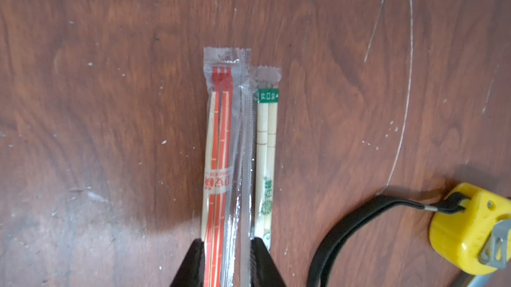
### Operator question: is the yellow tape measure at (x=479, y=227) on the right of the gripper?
yes

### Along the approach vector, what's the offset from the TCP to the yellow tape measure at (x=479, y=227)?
0.036 meters

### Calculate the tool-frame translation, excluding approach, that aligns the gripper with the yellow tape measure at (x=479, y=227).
0.155 meters right / 0.024 meters down

